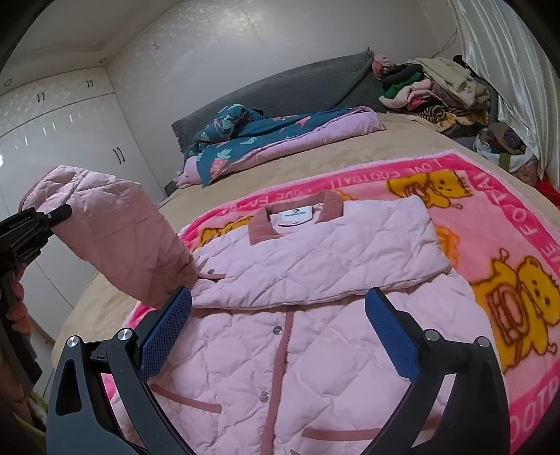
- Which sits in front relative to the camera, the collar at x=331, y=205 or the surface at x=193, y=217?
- the collar at x=331, y=205
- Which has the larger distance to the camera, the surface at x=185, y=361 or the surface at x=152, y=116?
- the surface at x=152, y=116
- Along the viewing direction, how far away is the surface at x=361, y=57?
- 1.39 meters
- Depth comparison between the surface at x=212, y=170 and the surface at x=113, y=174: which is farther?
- the surface at x=113, y=174
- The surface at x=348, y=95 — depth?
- 1.56 meters
